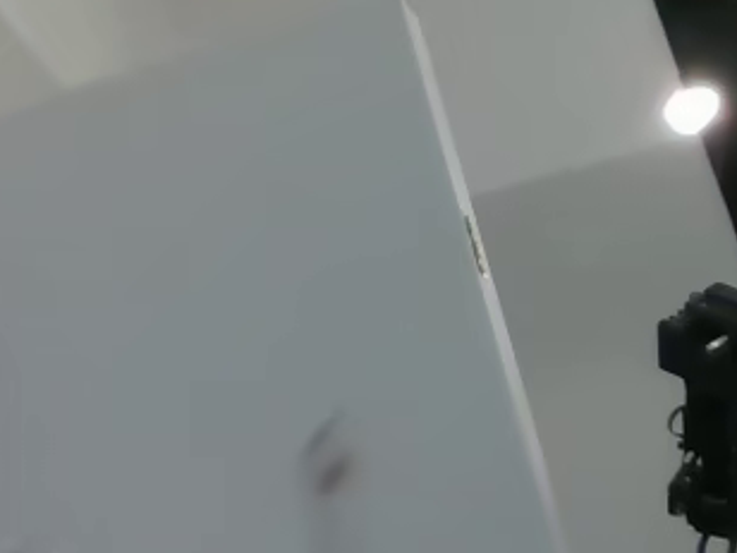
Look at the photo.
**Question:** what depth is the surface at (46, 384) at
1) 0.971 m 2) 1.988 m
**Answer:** 1)

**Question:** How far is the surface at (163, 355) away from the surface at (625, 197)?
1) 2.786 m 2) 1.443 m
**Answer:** 2)

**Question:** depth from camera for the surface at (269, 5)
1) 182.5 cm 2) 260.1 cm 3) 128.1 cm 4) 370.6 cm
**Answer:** 2)

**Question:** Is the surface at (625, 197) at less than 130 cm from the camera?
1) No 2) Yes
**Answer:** 1)

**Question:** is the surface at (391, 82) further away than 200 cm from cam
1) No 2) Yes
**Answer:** 1)

